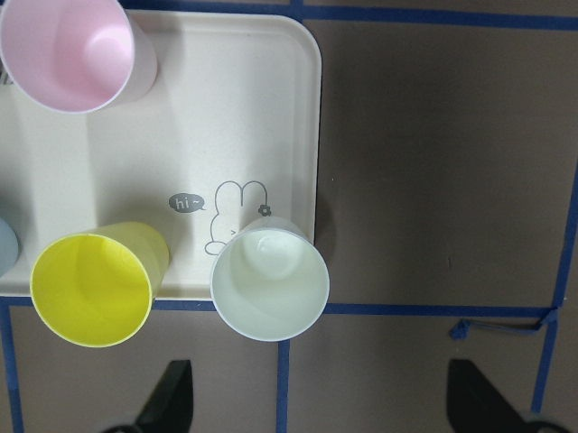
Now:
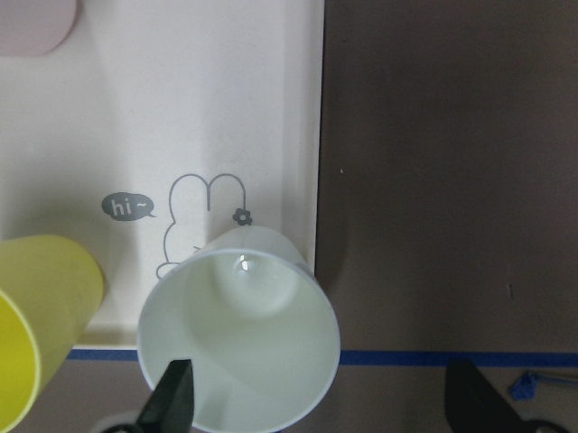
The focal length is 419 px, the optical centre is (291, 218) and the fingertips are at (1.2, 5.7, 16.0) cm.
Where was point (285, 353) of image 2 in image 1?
[294, 298]
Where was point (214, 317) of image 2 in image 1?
[245, 278]
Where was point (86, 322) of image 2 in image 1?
[161, 280]
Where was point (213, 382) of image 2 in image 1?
[248, 312]
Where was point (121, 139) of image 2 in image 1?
[183, 157]
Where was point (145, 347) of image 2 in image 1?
[214, 288]
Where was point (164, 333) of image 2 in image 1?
[221, 282]
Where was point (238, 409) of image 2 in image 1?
[264, 327]
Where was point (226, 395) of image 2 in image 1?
[256, 319]
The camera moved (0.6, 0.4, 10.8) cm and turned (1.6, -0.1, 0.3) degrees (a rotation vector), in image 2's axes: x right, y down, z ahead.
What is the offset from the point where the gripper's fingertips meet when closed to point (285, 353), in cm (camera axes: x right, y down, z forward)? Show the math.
In image 1: (294, 298)
Lens distortion: small
With the camera's turn undone = (294, 298) rotated by (-1.6, 0.1, -0.3) degrees = (295, 310)
Disparity in y = 310 - 353 = -43 px
Pixels from centre = 310 - 218 = 92 px
Depth = (focal length * move down - pixels from centre * move ahead) / disparity = (419 * 0.4 - 92 * 10.8) / (-43) = (167.6 - 993.6) / (-43) = -826 / (-43) = 19.2 cm
Right of the camera = (x - centre x) * depth / focal length = (285 - 291) * 19.2 / 419 = -0.3 cm
Down from the camera = (y - centre y) * depth / focal length = (353 - 218) * 19.2 / 419 = 6.2 cm
Offset = (right, down, depth) - fingertips = (-0.3, 6.2, 19.2) - (1.2, 5.7, 16.0) = (-1.5, 0.5, 3.2) cm
Between the fingers? no
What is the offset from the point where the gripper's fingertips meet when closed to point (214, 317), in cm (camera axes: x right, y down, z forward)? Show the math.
In image 1: (245, 278)
Lens distortion: small
With the camera's turn undone = (245, 278) rotated by (-1.6, 0.1, -0.3) degrees = (246, 290)
Disparity in x = 246 - 214 = 32 px
Pixels from centre = 246 - 291 = -45 px
Depth = (focal length * move right - pixels from centre * move ahead) / disparity = (419 * 0.6 - (-45) * 10.8) / 32 = (251.4 - (-486)) / 32 = 737.4 / 32 = 23.0 cm
Right of the camera = (x - centre x) * depth / focal length = (214 - 291) * 23.0 / 419 = -4.2 cm
Down from the camera = (y - centre y) * depth / focal length = (317 - 218) * 23.0 / 419 = 5.4 cm
Offset = (right, down, depth) - fingertips = (-4.2, 5.4, 23.0) - (1.2, 5.7, 16.0) = (-5.4, -0.3, 7.0) cm
Between the fingers? no
